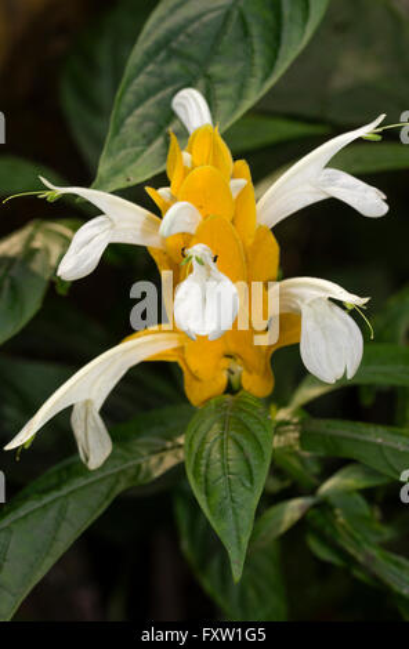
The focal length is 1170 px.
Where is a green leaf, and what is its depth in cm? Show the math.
Location: (230, 467)
Opposite edges: (230, 396), (235, 580)
Size in the image = √((235 − 230)² + (580 − 396)²) = 184 px
Real size ≈ 4.5 cm
Depth = focal length × real size / size in the image = 1170 × 4.5 / 184 = 28.6 cm
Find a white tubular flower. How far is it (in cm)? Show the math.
Location: (96, 395)
Opposite edges: (10, 449), (156, 333)
Size in the image = √((156 − 10)² + (449 − 333)²) = 186 px
Real size ≈ 4.7 cm
Depth = focal length × real size / size in the image = 1170 × 4.7 / 186 = 29.6 cm
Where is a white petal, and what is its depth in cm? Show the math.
Location: (304, 180)
Opposite edges: (259, 221), (383, 115)
Size in the image = √((383 − 259)² + (221 − 115)²) = 163 px
Real size ≈ 4.2 cm
Depth = focal length × real size / size in the image = 1170 × 4.2 / 163 = 30.1 cm
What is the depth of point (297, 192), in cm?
30.3
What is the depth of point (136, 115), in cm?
32.3
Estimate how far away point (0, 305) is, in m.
0.340
